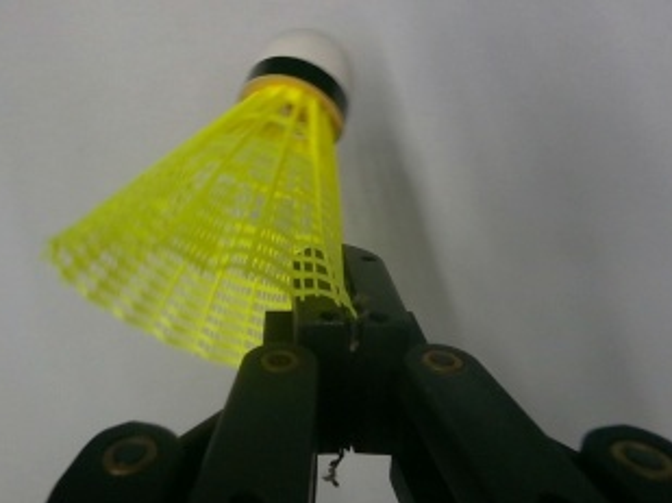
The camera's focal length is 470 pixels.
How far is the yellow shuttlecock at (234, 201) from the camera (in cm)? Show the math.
True size: about 3.5 cm
Endpoints: (184, 145), (320, 295)
Size in the image = sqrt((320 - 184)^2 + (295 - 145)^2) = 202 px
Depth = focal length * true size / size in the image = 470 * 3.5 / 202 = 8.1 cm
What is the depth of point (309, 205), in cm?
8.5
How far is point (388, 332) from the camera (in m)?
0.078
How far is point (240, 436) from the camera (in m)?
0.057
